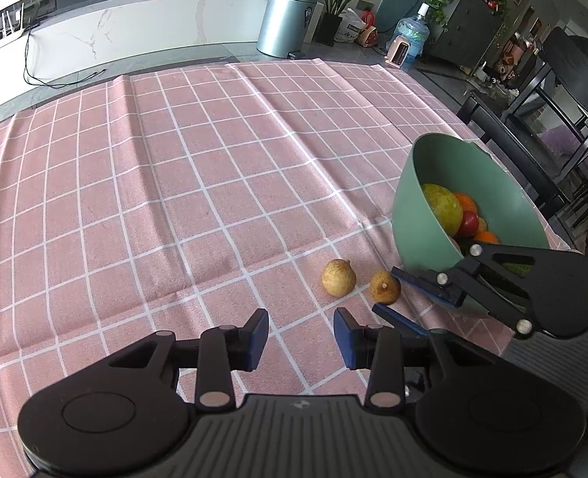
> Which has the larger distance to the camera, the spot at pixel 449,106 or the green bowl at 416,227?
The spot at pixel 449,106.
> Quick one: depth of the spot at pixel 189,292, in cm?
Approx. 19.5 cm.
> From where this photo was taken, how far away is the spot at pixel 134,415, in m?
Approx. 0.048 m.
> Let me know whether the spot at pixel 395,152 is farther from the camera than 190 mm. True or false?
True.
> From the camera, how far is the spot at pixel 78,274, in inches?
Approx. 6.9 in.
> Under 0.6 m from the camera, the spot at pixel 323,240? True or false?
True.
